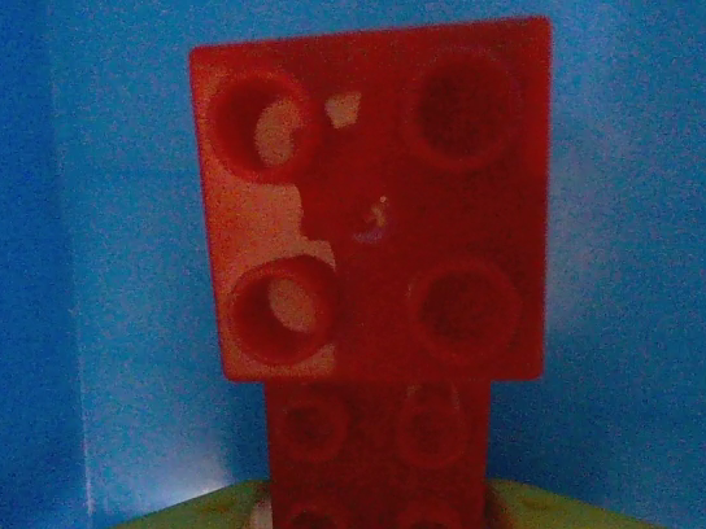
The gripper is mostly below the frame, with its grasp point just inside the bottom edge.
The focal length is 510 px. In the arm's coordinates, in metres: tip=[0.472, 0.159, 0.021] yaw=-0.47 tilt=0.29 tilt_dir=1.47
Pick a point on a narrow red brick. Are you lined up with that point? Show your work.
Narrow red brick: pixel (379, 493)
Where the gripper would land: (375, 504)
Error right in the picture ≈ 0.003 m
Error up in the picture ≈ 0.014 m
Picture right, in the arm's axes = (cos(yaw), sin(yaw)) = (cos(-0.47), sin(-0.47)) = (0.892, -0.453)
Picture up, in the arm's axes = (-sin(yaw), cos(yaw)) = (0.453, 0.892)
Move = error right × picture right + error up × picture up = 0.003 × (0.892, -0.453) + 0.014 × (0.453, 0.892) = (0.009, 0.011) m
New position = tip + move = (0.472, 0.159) + (0.009, 0.011) = (0.481, 0.170) m
Distance to move = √(0.009² + 0.011²) = 0.014 m
Lined up (within 0.02 m)? 0.014 < 0.02, so yes
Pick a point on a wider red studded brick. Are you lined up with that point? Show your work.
Wider red studded brick: pixel (373, 209)
Where the gripper would land: (375, 504)
Error right in the picture ≈ 0.005 m
Error up in the picture ≈ 0.052 m
Picture right, in the arm's axes = (cos(yaw), sin(yaw)) = (cos(-0.47), sin(-0.47)) = (0.892, -0.453)
Picture up, in the arm's axes = (-sin(yaw), cos(yaw)) = (0.453, 0.892)
Move = error right × picture right + error up × picture up = 0.005 × (0.892, -0.453) + 0.052 × (0.453, 0.892) = (0.028, 0.044) m
New position = tip + move = (0.472, 0.159) + (0.028, 0.044) = (0.500, 0.203) m
Distance to move = √(0.028² + 0.044²) = 0.052 m
Lined up (within 0.02 m)? 0.052 ≥ 0.02, so no
